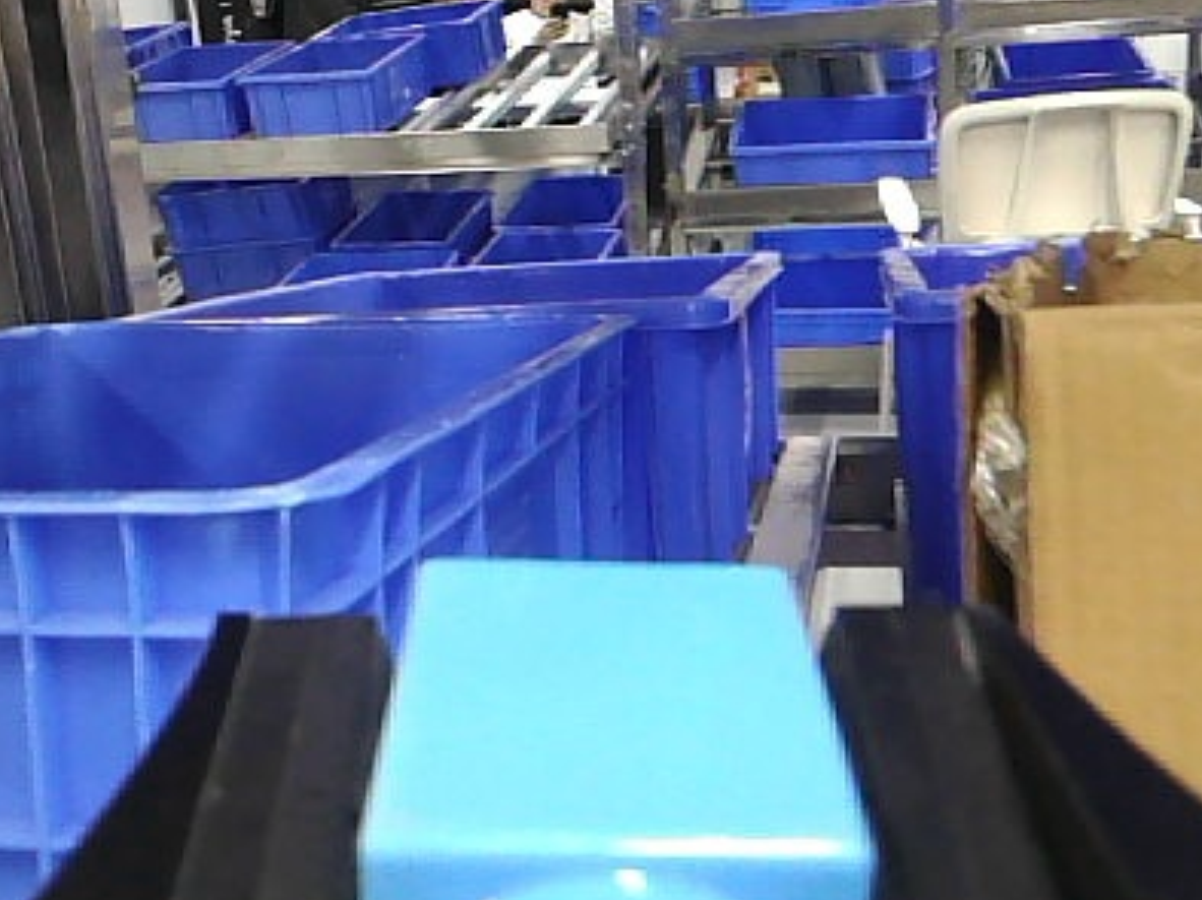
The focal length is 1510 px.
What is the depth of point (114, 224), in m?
1.068
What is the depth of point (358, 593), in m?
0.357
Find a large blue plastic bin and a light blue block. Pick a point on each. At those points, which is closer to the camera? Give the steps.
Large blue plastic bin: pixel (703, 407), depth ~ 74.7 cm
Light blue block: pixel (620, 855), depth ~ 8.6 cm
Depths: 8.6 < 74.7
Answer: light blue block
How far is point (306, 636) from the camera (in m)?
0.106
